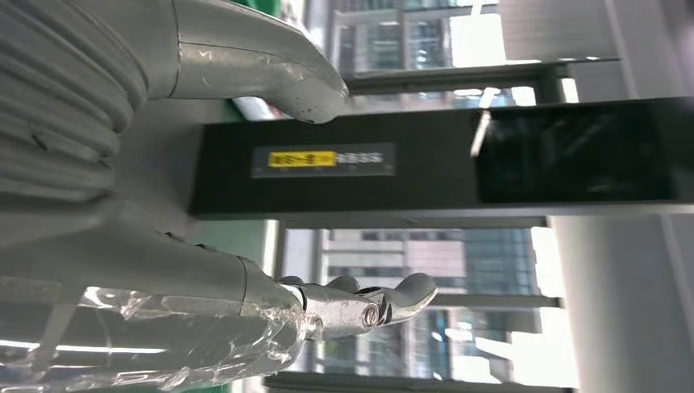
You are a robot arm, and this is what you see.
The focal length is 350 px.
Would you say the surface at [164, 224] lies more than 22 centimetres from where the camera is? yes
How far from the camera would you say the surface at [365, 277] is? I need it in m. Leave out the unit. 2.930
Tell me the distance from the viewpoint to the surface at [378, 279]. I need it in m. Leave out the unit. 2.889
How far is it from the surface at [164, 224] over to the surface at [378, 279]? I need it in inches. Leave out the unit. 100.3
